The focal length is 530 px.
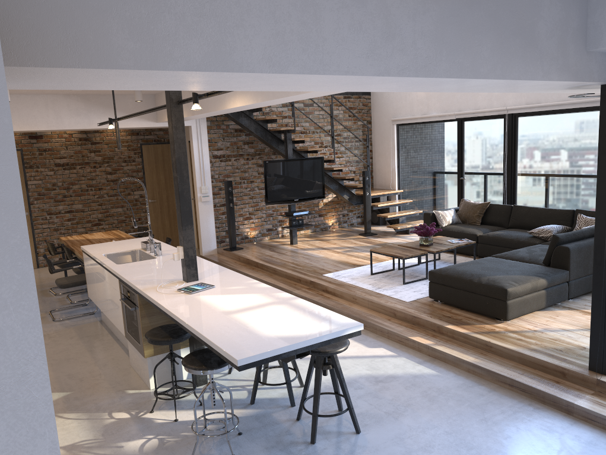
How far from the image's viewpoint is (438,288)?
5.59 meters

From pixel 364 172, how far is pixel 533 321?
205 inches

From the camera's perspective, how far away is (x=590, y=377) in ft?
12.4

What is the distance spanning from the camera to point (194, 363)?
332 cm

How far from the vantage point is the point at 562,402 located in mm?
3699

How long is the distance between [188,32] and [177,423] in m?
2.92

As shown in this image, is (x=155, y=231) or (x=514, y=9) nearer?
(x=514, y=9)

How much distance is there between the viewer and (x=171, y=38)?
6.17 ft

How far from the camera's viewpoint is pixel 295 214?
8.97 m

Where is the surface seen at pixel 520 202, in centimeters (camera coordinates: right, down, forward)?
(346, -40, 837)

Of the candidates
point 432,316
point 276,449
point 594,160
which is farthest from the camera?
point 594,160

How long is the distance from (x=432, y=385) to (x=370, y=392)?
1.68 feet

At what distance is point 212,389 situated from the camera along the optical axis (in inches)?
136

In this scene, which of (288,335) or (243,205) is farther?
(243,205)

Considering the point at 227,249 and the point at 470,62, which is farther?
the point at 227,249

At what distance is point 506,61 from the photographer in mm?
2860

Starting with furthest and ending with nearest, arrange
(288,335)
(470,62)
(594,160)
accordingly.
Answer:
(594,160) > (288,335) > (470,62)

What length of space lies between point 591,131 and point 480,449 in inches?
221

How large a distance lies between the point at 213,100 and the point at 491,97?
4.57 meters

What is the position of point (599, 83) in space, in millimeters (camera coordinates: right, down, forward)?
(1932, -939, 3447)

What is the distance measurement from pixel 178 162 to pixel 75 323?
10.6 ft

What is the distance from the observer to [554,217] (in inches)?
286

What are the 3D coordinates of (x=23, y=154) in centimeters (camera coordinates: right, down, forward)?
(-487, -128, 919)
